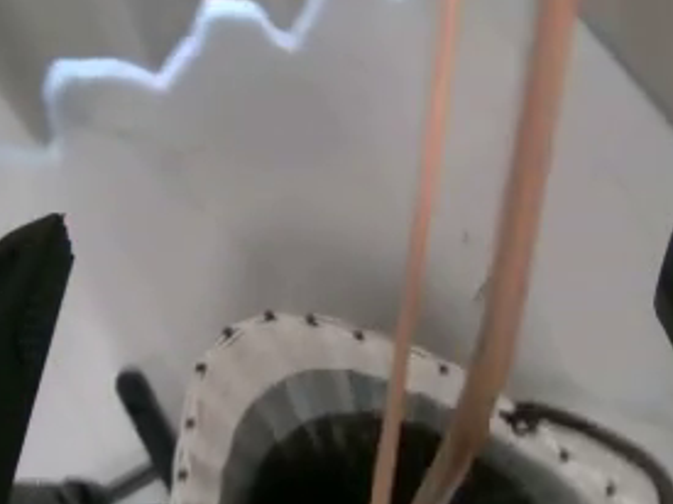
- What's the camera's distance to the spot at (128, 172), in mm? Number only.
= 1139
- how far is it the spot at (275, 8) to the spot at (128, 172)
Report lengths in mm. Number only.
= 325
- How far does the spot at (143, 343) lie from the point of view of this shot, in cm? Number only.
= 107.3
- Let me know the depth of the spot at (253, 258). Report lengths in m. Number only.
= 1.116
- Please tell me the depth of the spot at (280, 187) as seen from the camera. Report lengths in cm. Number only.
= 114.8
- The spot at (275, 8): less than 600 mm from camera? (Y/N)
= N
